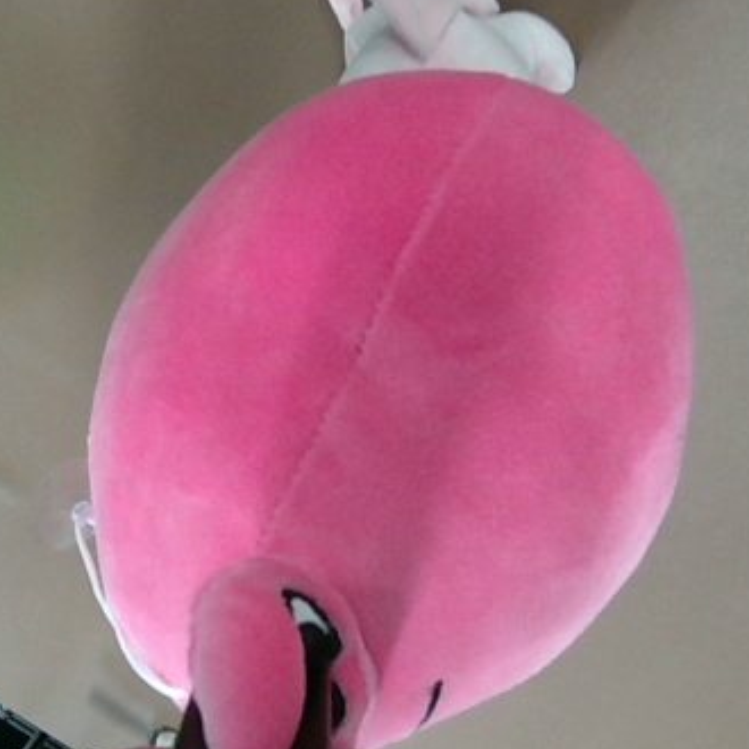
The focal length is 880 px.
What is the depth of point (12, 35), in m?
0.611
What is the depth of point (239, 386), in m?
0.162
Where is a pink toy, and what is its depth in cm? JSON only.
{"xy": [393, 396], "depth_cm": 16.1}
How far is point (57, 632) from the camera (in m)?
1.153
